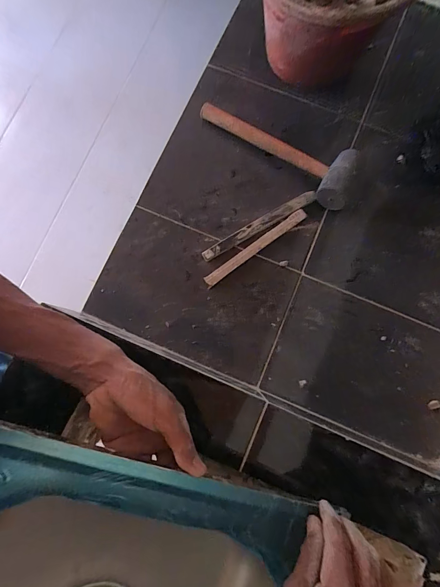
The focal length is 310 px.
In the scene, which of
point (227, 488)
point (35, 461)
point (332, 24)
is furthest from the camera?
point (332, 24)

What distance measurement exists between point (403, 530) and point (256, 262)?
0.38m

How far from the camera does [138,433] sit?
31.7cm

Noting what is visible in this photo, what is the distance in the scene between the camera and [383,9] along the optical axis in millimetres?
436

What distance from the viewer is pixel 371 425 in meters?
0.47

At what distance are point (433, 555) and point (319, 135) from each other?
2.205 ft

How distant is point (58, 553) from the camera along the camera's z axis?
356 millimetres

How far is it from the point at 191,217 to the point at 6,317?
1.022 ft

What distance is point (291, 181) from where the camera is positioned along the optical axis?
52.5 centimetres

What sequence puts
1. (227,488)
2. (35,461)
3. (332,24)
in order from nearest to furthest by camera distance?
(35,461) → (227,488) → (332,24)

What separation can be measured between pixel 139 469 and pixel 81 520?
0.17 m

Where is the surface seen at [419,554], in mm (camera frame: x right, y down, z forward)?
(217, 284, 340)

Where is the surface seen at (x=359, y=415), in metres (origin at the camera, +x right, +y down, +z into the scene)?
(0.211, 0.184, 0.471)

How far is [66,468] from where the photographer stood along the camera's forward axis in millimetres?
260

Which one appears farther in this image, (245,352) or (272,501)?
(245,352)

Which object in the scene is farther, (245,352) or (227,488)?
(245,352)

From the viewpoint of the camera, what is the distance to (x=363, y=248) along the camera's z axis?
50.9 cm

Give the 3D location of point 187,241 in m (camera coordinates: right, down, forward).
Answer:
(-0.053, -0.084, 0.510)

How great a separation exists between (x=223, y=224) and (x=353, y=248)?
0.706 ft

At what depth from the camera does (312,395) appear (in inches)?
18.37

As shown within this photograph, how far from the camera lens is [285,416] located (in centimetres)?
36.1

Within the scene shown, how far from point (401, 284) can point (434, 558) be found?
1.142ft

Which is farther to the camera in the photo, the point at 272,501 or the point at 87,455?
the point at 272,501
